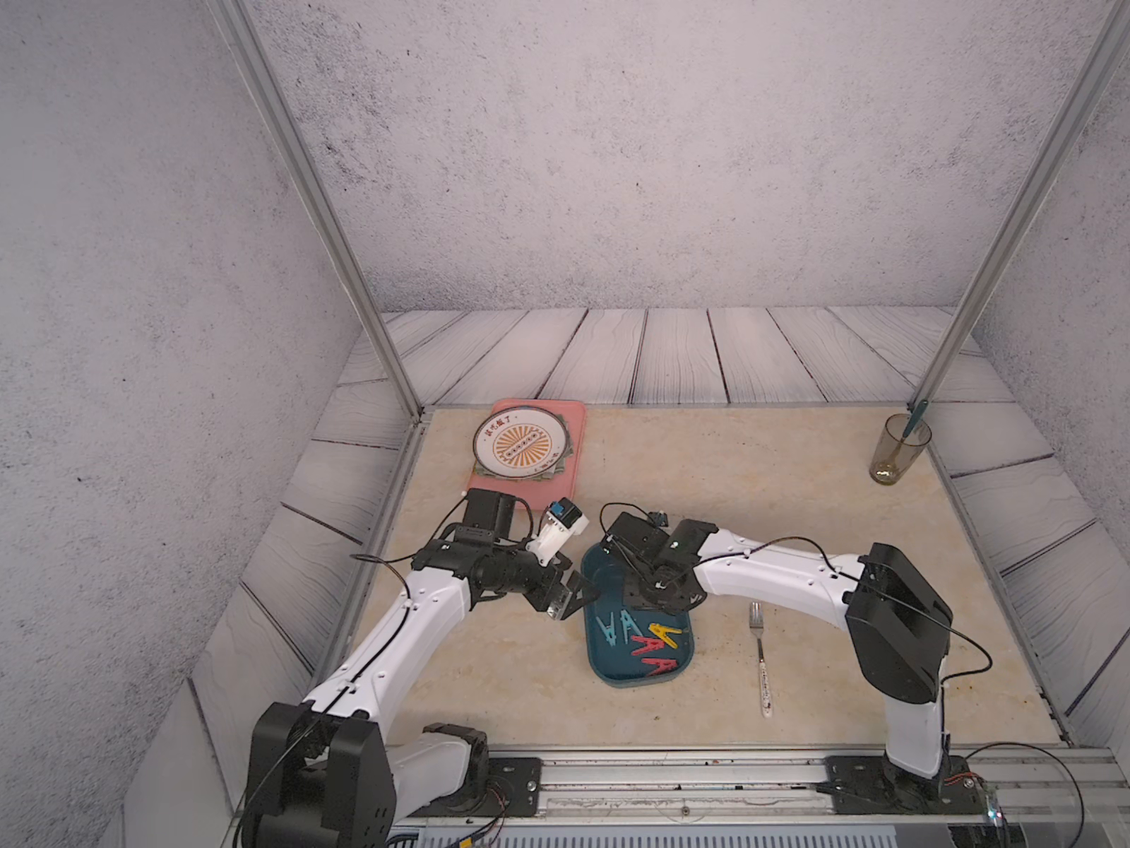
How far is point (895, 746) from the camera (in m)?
0.626
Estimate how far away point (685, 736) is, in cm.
79.5
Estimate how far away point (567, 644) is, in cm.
88.2
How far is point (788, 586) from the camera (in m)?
0.532
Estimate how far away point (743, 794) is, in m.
0.746
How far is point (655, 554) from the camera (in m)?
0.680
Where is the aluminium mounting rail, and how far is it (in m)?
(761, 785), 0.759 m
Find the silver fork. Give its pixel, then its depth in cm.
(757, 625), 90.5 cm
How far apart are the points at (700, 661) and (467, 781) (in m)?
0.385
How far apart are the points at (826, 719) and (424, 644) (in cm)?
61.7
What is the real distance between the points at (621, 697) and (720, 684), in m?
0.156
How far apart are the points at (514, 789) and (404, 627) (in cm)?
39.3
